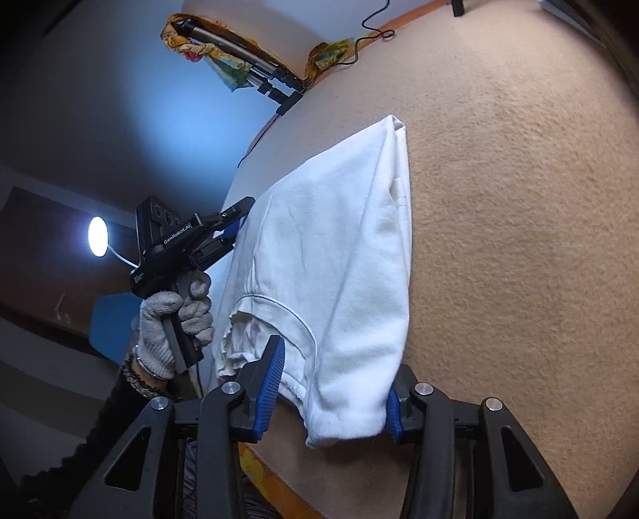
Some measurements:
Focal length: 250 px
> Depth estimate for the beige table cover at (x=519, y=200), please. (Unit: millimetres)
86 millimetres.
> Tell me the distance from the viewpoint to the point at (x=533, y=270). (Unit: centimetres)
7.8 centimetres.
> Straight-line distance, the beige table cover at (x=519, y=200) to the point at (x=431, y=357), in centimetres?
9.0 centimetres.
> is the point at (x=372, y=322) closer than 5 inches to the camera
Yes.
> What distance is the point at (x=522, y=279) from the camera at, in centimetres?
8.2 centimetres.
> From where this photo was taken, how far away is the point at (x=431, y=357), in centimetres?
11.0 centimetres.
